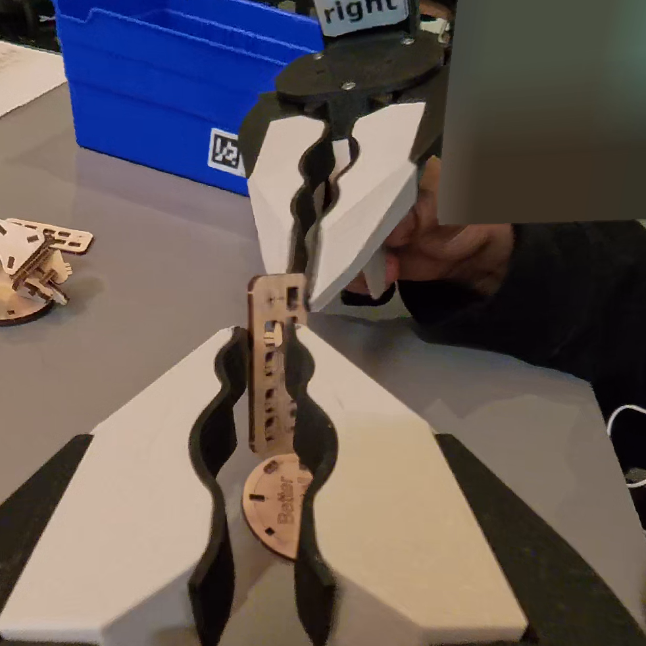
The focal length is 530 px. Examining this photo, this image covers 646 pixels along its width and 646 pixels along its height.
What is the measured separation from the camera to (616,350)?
344mm

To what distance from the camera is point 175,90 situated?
1.315ft

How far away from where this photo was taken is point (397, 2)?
250 mm

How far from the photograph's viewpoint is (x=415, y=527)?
7.6cm

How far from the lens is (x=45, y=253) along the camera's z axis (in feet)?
0.854

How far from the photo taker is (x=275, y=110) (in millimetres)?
243

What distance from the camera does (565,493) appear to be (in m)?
0.266

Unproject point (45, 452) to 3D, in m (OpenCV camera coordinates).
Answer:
(-0.115, 0.054, 0.203)

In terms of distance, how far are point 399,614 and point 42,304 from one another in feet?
0.858

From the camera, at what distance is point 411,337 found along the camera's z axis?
346 mm

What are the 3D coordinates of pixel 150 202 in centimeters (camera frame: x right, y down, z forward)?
(-13.0, -8.8, 39.8)

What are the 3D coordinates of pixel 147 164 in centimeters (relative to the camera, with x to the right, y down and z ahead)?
(-14.7, -12.8, 44.2)

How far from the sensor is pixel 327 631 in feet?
0.242
